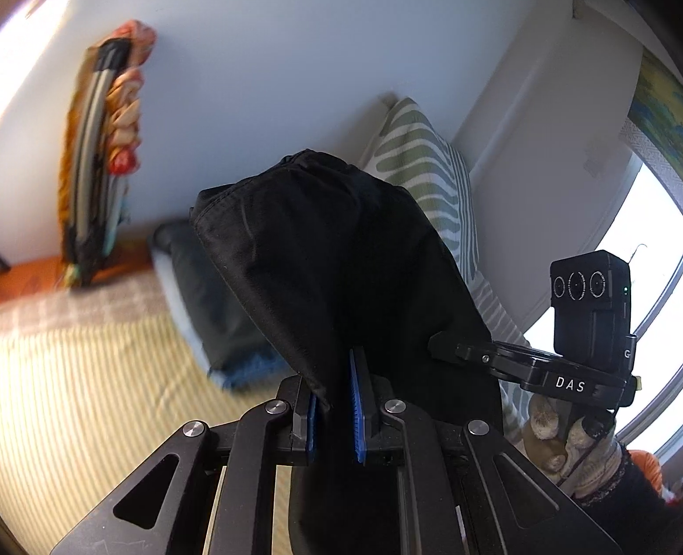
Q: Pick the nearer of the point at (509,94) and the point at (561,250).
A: point at (509,94)
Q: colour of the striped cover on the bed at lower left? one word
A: Yellow
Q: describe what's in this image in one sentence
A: A two-jaw gripper is holding up a piece of black fabric over a bed, with a patterned pillow and folded clothes behind it and a gloved hand holding another device marked DAS at the right.
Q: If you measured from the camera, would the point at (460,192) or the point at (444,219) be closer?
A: point at (444,219)
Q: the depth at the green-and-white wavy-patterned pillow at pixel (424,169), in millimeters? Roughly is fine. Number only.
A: 546
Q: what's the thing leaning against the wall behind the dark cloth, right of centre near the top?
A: It's a pillow with a wavy striped pattern.
